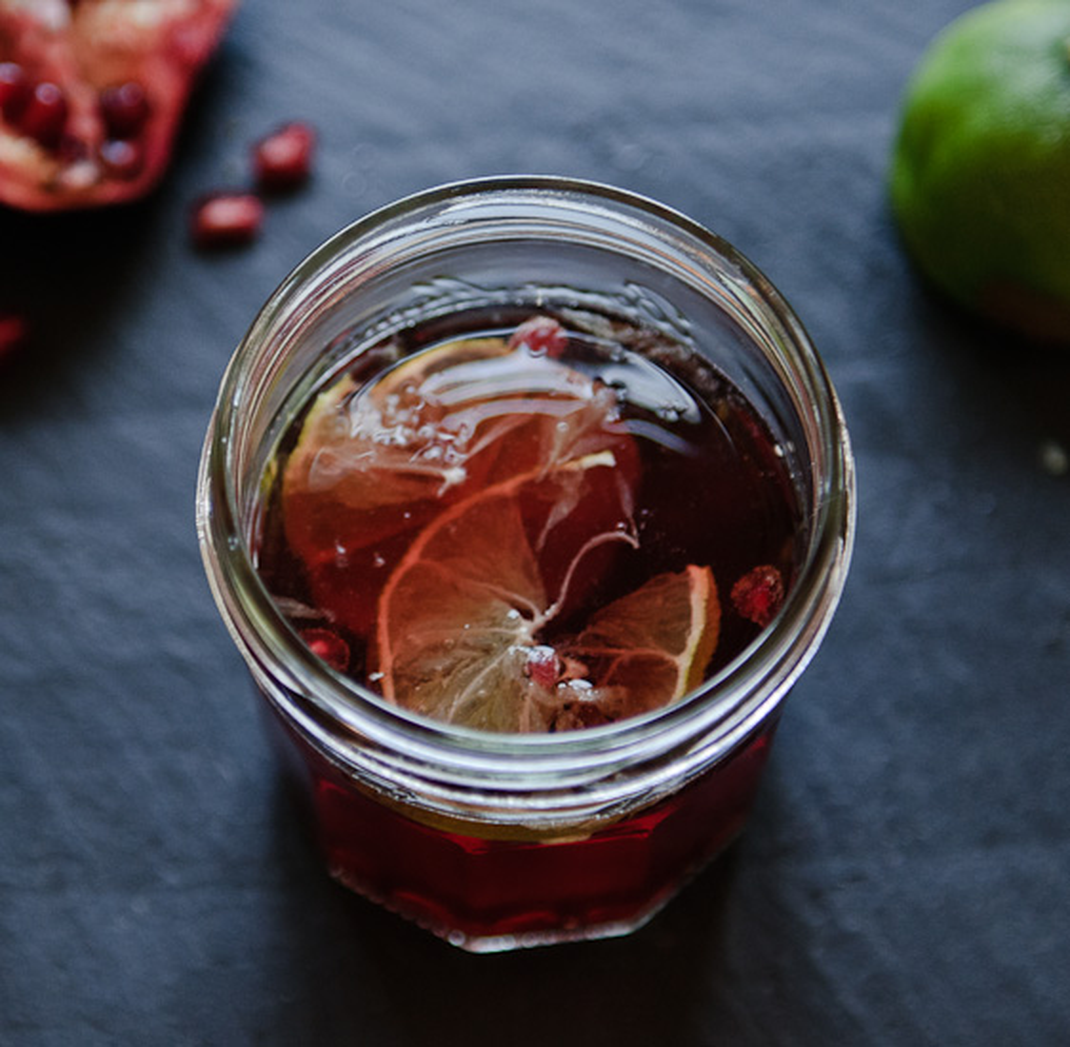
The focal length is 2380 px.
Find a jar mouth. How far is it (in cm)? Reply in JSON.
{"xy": [484, 749], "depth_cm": 27.7}
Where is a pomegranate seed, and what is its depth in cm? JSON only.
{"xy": [227, 219], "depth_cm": 38.7}
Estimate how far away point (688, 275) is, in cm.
32.2
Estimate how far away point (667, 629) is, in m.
0.308
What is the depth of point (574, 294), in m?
0.338
